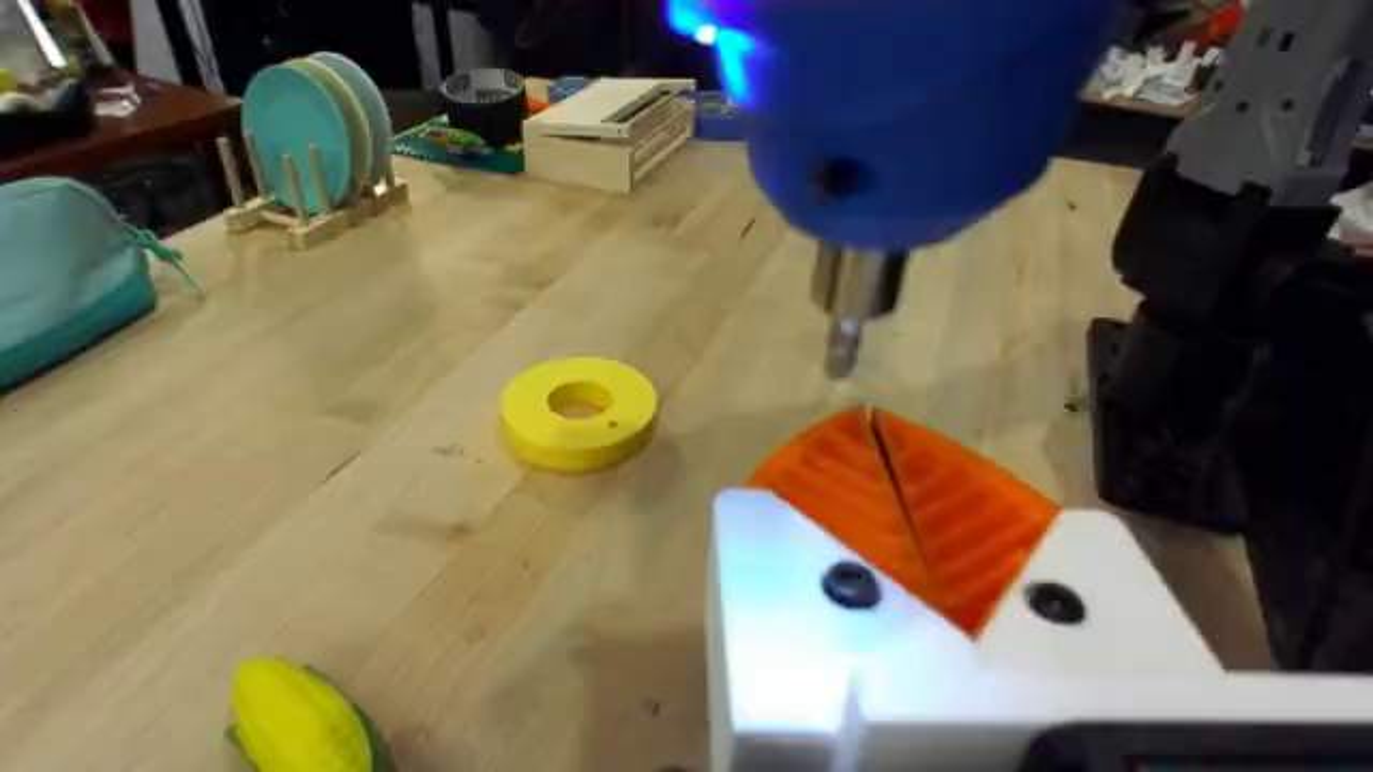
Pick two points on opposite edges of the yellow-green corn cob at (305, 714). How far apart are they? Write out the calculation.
Physical span: about 4.9 cm
Opposite edges: (232, 714), (365, 714)
Span in pixels = 365 - 232 = 133 px
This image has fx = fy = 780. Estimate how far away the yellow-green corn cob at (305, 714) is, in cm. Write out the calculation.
Distance = focal length * physical span / span in pixels = 780 * 4.9 / 133 = 28.7 cm
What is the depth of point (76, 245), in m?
0.500
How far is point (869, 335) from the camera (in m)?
0.550
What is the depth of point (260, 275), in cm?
59.3
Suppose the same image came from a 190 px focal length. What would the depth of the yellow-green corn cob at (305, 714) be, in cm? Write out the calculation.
Distance = focal length * physical span / span in pixels = 190 * 4.9 / 133 = 7.0 cm
